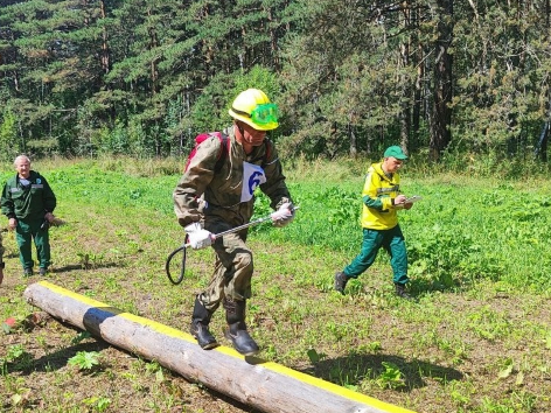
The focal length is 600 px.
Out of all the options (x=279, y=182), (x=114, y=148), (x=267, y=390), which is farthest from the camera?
(x=114, y=148)

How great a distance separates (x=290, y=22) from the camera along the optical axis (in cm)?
3653

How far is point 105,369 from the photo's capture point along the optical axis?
18.2ft

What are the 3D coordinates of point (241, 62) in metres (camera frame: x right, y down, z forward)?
(-2.31, -9.49, 39.90)

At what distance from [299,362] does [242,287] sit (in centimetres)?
122

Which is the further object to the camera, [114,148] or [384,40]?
[114,148]

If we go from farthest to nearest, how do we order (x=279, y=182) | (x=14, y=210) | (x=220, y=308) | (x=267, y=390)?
(x=14, y=210)
(x=220, y=308)
(x=279, y=182)
(x=267, y=390)

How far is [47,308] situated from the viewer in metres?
6.89

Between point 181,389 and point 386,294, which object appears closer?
point 181,389

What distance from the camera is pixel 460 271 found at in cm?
890

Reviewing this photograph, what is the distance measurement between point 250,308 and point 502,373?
300 cm

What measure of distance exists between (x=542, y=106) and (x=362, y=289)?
1519 cm

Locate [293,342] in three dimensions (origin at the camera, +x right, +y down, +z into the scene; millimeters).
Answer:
(180, 1408, 6257)

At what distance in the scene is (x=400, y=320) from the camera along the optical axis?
7.02m

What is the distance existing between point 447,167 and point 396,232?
1682 cm

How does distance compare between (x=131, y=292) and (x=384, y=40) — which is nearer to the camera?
(x=131, y=292)

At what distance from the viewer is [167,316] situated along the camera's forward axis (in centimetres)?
703

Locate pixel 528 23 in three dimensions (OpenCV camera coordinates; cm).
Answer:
(834, -605, 2073)

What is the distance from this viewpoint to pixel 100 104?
4452 cm

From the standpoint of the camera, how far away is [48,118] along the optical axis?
49.6m

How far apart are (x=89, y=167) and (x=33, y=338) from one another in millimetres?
26831

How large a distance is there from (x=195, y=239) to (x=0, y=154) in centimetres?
4451

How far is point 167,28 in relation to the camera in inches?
1590
